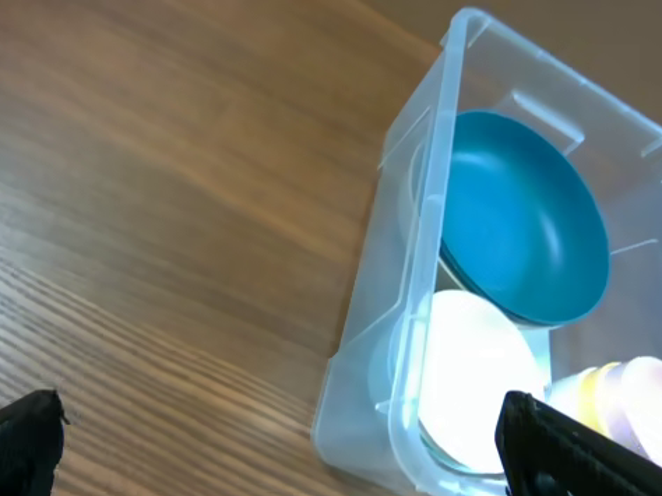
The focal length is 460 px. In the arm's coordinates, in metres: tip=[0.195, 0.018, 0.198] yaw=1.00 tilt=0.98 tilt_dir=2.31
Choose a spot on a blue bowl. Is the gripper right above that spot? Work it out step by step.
Blue bowl: at (520, 215)
Going straight down, the gripper lands at: (152, 458)
Offset right in the picture: about 0.318 m
Offset up in the picture: about 0.224 m
Picture right, in the arm's axes = (cos(yaw), sin(yaw)) = (cos(1.00), sin(1.00)) = (0.540, 0.841)
Picture up, in the arm's axes = (-sin(yaw), cos(yaw)) = (-0.841, 0.540)
Move = offset right * picture right + offset up * picture up = 0.318 * (0.540, 0.841) + 0.224 * (-0.841, 0.540) = (-0.017, 0.388) m
New position = tip + move = (0.195, 0.018) + (-0.017, 0.388) = (0.178, 0.406) m
Distance to move = sqrt((-0.017)^2 + 0.388^2) = 0.388 m
Lined up (within 0.02 m)? 0.388 >= 0.02, so no
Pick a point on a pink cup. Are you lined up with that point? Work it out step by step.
Pink cup: at (659, 405)
Going straight down, the gripper lands at: (152, 458)
Offset right in the picture: about 0.288 m
Offset up in the picture: about 0.031 m
Picture right, in the arm's axes = (cos(yaw), sin(yaw)) = (cos(1.00), sin(1.00)) = (0.540, 0.841)
Picture up, in the arm's axes = (-sin(yaw), cos(yaw)) = (-0.841, 0.540)
Move = offset right * picture right + offset up * picture up = 0.288 * (0.540, 0.841) + 0.031 * (-0.841, 0.540) = (0.129, 0.259) m
New position = tip + move = (0.195, 0.018) + (0.129, 0.259) = (0.324, 0.277) m
Distance to move = sqrt(0.129^2 + 0.259^2) = 0.289 m
Lined up (within 0.02 m)? 0.289 >= 0.02, so no
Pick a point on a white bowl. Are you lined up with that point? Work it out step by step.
White bowl: at (471, 370)
Going straight down, the gripper lands at: (152, 458)
Offset right in the picture: about 0.194 m
Offset up in the picture: about 0.057 m
Picture right, in the arm's axes = (cos(yaw), sin(yaw)) = (cos(1.00), sin(1.00)) = (0.540, 0.841)
Picture up, in the arm's axes = (-sin(yaw), cos(yaw)) = (-0.841, 0.540)
Move = offset right * picture right + offset up * picture up = 0.194 * (0.540, 0.841) + 0.057 * (-0.841, 0.540) = (0.057, 0.194) m
New position = tip + move = (0.195, 0.018) + (0.057, 0.194) = (0.252, 0.212) m
Distance to move = sqrt(0.057^2 + 0.194^2) = 0.202 m
Lined up (within 0.02 m)? 0.202 >= 0.02, so no
